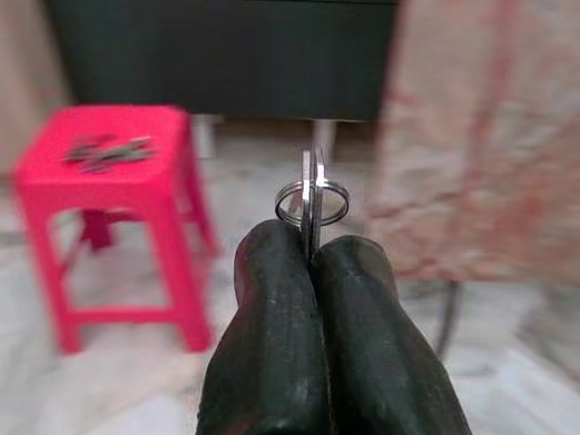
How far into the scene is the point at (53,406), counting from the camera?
Approximately 85.2 centimetres
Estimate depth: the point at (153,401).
Approximately 87.3 centimetres
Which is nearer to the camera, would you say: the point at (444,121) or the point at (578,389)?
The point at (444,121)
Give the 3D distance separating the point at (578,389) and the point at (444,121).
Approximately 68.3 centimetres
